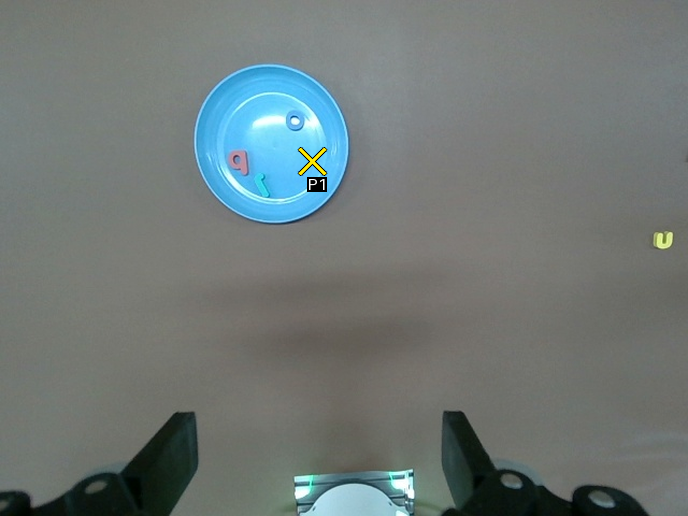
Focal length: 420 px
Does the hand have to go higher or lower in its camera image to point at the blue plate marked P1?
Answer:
up
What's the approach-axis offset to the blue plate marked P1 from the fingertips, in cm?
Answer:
41.0
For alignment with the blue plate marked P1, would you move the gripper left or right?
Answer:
left
